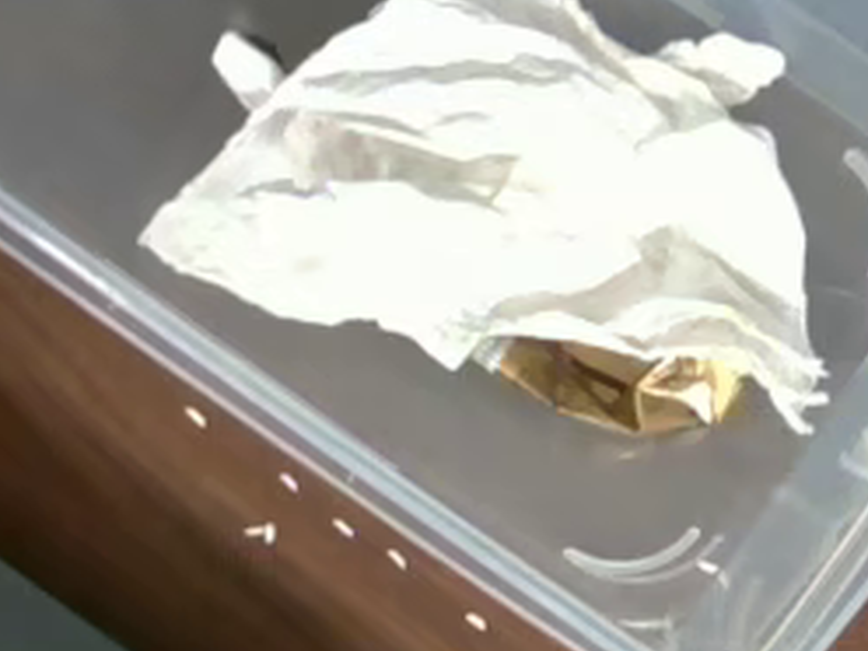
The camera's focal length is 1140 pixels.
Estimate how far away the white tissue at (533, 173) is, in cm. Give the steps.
True size: about 14.7 cm
Opposite edges: (246, 122), (798, 221)
Size in the image = sqrt((798 - 246)^2 + (221 - 122)^2) = 561 px
Distance = focal length * true size / size in the image = 1140 * 14.7 / 561 = 29.9 cm
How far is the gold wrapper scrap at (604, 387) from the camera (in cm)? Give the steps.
True size: about 6.2 cm
Opposite edges: (497, 373), (729, 405)
Size in the image = sqrt((729 - 497)^2 + (405 - 373)^2) = 234 px
Distance = focal length * true size / size in the image = 1140 * 6.2 / 234 = 30.2 cm
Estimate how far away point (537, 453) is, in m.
0.33
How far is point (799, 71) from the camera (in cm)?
34.2
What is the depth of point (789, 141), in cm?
34.0
